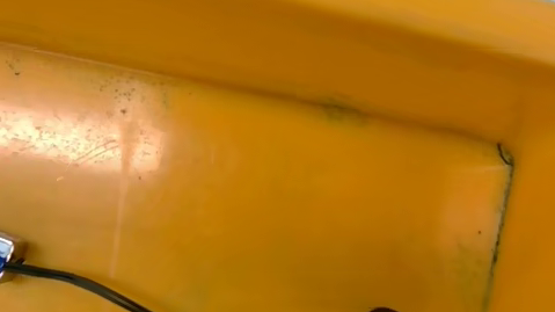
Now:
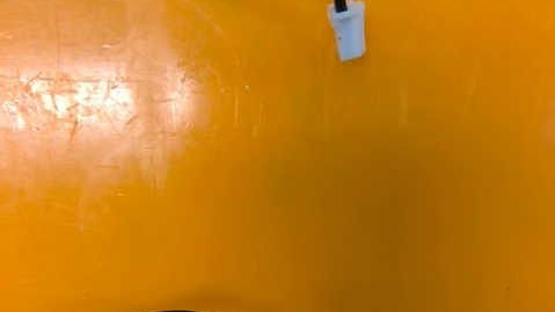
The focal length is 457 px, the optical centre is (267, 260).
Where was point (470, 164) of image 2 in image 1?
out of view
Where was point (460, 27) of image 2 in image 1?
out of view
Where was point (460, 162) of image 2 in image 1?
out of view
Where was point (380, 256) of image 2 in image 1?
out of view
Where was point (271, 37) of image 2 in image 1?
out of view
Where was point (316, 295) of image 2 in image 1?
out of view
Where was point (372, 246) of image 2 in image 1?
out of view
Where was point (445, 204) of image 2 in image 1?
out of view
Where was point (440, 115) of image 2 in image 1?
out of view
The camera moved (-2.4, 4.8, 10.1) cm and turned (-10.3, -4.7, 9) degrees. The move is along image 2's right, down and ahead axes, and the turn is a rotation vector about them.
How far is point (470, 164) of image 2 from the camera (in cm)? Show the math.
Same point in image 1: out of view, so can't triangulate
Depth by eye ~ 8.9 cm
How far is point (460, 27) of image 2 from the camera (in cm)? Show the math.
Same point in image 1: out of view, so can't triangulate
Depth by eye ~ 8.3 cm
